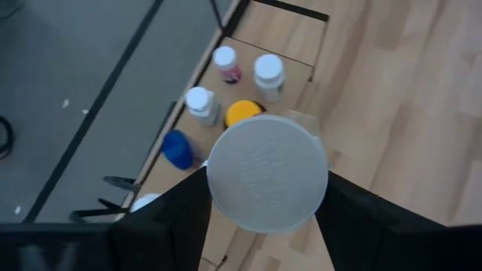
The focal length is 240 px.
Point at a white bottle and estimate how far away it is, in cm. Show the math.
Location: (268, 64)
Opposite edges: (254, 78), (284, 78)
Apparent size = 284 - 254 = 30 px
Real size ≈ 4.9 cm
Depth = focal length × real size / apparent size = 240 × 4.9 / 30 = 39.2 cm
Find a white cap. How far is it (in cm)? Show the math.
Location: (224, 53)
Opposite edges: (224, 46), (224, 70)
Apparent size = 70 - 46 = 24 px
Real size ≈ 4.1 cm
Depth = focal length × real size / apparent size = 240 × 4.1 / 24 = 41.0 cm
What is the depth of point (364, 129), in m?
0.472
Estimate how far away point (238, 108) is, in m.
0.328
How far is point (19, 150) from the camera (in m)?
1.599
